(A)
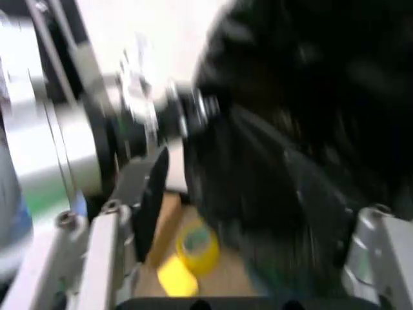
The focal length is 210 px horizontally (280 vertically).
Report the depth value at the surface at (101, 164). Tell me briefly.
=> It's roughly 7.7 inches from the lens.
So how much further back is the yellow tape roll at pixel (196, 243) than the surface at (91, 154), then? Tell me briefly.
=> I'd say 17.7 inches.
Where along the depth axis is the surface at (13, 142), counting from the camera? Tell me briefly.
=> Maybe 6.6 inches.
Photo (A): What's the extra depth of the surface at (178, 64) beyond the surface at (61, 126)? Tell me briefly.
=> That's about 15.4 inches.
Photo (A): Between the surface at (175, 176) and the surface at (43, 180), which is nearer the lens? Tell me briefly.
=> The surface at (43, 180).
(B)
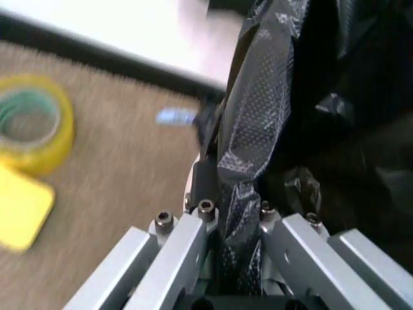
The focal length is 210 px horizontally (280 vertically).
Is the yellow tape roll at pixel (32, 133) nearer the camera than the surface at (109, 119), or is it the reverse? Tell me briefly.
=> That's the yellow tape roll at pixel (32, 133).
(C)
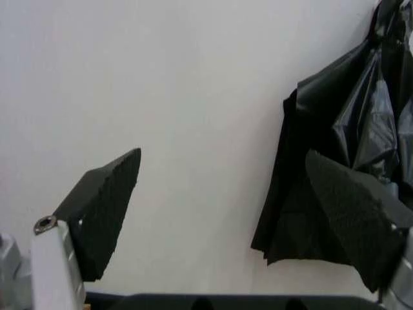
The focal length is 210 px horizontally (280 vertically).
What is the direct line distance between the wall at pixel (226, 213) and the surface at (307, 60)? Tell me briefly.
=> It's about 11.3 inches.
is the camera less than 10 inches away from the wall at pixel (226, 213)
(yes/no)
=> No.
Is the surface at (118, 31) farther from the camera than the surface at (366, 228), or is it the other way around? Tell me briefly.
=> The surface at (118, 31).
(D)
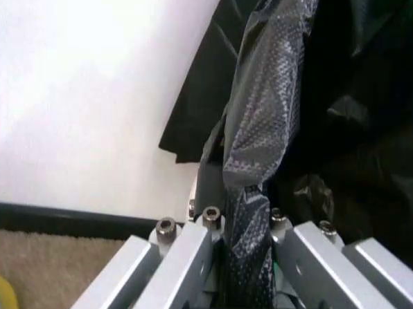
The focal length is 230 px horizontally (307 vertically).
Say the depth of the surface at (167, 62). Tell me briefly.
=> That's 11.8 inches.
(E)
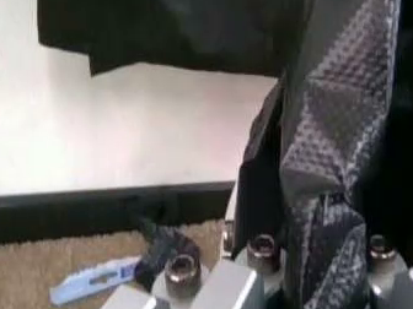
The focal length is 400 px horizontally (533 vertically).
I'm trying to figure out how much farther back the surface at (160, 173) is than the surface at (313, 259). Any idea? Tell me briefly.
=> Depth difference is 16.4 inches.
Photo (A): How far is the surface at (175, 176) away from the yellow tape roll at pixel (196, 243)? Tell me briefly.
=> About 8.4 inches apart.
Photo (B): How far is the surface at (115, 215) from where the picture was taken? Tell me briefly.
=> That's 14.5 inches.
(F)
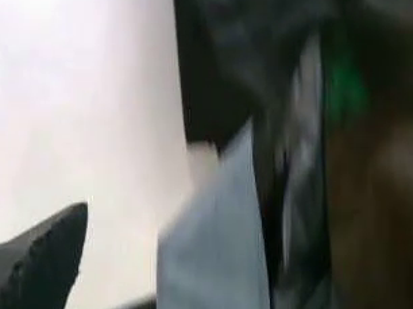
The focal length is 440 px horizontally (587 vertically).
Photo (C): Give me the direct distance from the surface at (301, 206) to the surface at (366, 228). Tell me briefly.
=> It comes to 14.1 inches.
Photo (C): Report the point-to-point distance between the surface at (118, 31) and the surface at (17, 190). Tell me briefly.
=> Straight line: 12.7 inches.
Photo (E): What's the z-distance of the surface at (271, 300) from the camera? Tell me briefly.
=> About 3.7 inches from the camera.
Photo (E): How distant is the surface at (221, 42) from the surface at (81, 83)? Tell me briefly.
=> Around 5.9 inches.
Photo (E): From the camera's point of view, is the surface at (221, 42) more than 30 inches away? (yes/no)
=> No.
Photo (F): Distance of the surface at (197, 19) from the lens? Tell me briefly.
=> Roughly 19.9 inches.
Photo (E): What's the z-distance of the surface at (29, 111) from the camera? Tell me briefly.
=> 16.1 inches, roughly.
